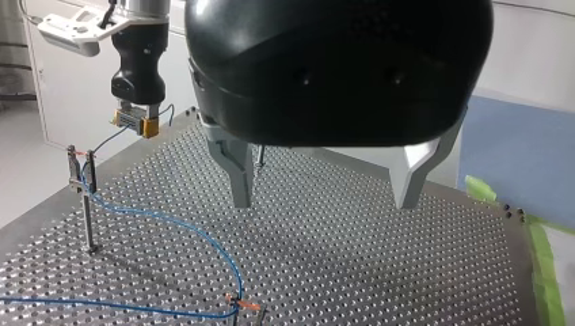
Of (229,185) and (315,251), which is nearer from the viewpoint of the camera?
(315,251)

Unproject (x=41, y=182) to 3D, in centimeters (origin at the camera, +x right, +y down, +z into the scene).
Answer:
(-106.8, 4.6, 177.3)

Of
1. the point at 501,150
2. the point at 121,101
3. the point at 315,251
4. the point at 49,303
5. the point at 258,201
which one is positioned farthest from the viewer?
the point at 501,150

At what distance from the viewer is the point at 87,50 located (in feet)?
1.67

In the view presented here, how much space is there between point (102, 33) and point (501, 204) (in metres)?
0.85

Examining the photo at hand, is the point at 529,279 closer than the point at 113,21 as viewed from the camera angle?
No

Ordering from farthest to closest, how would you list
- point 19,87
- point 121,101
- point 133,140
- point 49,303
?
point 19,87
point 133,140
point 121,101
point 49,303

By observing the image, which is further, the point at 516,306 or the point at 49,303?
the point at 516,306

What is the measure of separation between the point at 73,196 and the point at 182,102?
3.318 ft

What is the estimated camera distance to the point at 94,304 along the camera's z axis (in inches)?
20.59

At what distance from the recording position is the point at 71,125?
6.232 feet

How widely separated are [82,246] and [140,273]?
3.98 inches

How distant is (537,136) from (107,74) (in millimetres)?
1562

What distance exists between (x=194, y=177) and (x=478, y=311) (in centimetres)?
54.0

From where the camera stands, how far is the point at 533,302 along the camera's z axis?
676mm

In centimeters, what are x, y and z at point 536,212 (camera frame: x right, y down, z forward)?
(57.6, 9.5, 97.3)

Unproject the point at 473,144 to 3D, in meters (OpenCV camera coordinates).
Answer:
(0.511, -0.076, 1.155)

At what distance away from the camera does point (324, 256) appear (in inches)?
26.68

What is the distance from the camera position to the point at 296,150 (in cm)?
96.4

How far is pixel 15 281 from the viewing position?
53.3 cm

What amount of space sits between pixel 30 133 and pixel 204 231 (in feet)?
5.98

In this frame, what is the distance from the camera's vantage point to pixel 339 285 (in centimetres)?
63.0

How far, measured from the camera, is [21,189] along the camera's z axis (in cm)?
172.1
